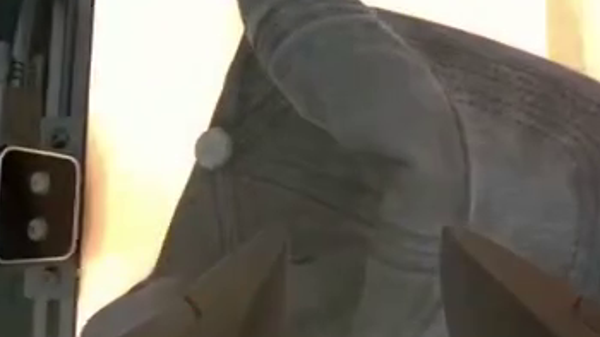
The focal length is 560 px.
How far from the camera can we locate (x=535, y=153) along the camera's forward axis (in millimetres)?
182

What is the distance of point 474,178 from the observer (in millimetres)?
183

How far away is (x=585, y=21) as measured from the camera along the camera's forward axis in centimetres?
21.3

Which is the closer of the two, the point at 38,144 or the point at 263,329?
the point at 263,329

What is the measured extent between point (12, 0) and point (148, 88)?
13.33 inches

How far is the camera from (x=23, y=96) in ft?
0.770

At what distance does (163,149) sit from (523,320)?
19.6 centimetres

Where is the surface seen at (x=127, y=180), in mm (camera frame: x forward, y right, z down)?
(247, -76, 5)

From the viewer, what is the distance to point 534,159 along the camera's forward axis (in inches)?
7.16

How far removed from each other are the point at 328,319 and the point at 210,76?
12.0 centimetres

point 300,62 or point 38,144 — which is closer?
point 300,62

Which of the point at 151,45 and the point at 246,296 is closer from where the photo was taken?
the point at 246,296

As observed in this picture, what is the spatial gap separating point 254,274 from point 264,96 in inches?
6.02

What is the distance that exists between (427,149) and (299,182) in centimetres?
6.3

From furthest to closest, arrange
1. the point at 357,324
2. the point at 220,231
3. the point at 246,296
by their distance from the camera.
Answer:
the point at 220,231
the point at 357,324
the point at 246,296

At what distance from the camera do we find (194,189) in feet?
0.781

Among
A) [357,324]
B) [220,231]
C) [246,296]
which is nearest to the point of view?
[246,296]

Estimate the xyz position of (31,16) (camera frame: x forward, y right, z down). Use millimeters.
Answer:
(254, -122, -70)

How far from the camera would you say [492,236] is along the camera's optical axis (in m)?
0.179

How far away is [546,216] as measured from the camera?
0.178 m

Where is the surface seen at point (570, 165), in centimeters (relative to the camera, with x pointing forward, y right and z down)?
(18.1, 9.0, -0.1)

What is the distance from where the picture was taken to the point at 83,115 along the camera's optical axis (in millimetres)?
252

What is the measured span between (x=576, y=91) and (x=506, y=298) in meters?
0.143
